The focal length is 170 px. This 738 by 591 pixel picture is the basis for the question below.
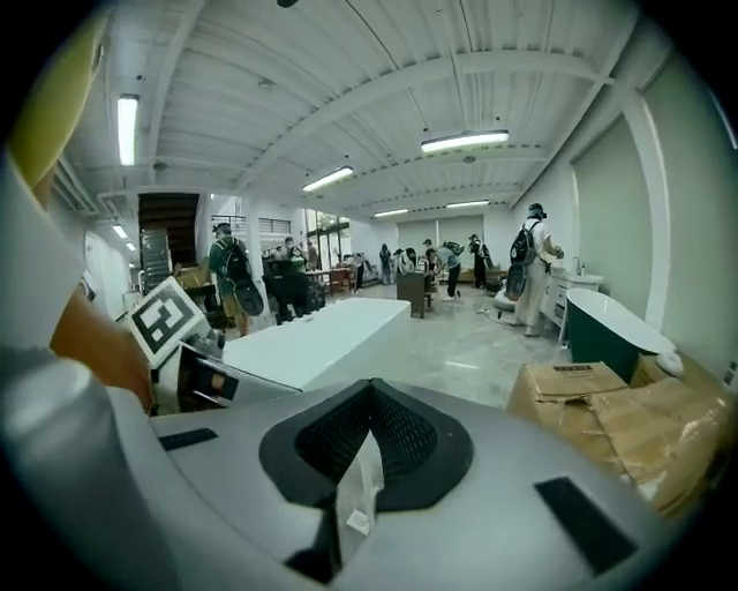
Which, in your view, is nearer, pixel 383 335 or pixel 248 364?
pixel 248 364

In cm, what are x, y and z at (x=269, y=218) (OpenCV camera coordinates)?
(-300.9, -229.0, 459.7)

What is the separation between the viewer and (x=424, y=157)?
2591mm

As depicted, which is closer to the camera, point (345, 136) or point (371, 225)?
point (345, 136)

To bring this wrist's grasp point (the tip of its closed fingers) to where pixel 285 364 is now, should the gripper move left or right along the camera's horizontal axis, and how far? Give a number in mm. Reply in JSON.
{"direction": "left", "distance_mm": 371}

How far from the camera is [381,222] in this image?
4.81 metres

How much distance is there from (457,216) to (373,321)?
4.82 meters

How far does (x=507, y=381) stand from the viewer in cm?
111.1

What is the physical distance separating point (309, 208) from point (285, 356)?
14.505 ft

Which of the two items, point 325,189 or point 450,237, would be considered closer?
point 325,189

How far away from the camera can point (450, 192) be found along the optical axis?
3944 mm

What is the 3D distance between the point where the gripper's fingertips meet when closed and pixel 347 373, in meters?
0.78

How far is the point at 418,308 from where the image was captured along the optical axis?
8.827 ft

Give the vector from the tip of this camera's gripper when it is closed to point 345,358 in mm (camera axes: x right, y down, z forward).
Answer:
(-105, 246, 682)

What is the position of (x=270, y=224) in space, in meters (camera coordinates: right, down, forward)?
(-2.983, -2.122, 4.655)

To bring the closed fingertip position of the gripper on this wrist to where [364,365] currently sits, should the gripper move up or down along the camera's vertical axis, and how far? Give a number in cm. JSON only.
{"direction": "down", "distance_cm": 34.3}

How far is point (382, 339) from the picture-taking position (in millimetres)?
1112

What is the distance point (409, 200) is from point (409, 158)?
1821mm

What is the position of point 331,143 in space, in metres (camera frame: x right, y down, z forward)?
(-0.579, -2.319, 2.155)

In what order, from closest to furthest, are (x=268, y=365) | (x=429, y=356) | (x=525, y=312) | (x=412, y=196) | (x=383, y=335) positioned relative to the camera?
(x=268, y=365) → (x=383, y=335) → (x=429, y=356) → (x=525, y=312) → (x=412, y=196)

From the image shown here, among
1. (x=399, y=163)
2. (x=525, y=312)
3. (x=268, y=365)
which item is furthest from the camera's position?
(x=399, y=163)

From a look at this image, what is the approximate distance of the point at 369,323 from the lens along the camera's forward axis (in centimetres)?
115.9

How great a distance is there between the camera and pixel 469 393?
1103 mm

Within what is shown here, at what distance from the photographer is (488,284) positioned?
385.5 cm

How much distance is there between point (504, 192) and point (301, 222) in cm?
553.0

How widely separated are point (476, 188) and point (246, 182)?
203.28 inches

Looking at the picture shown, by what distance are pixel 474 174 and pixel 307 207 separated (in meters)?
4.08
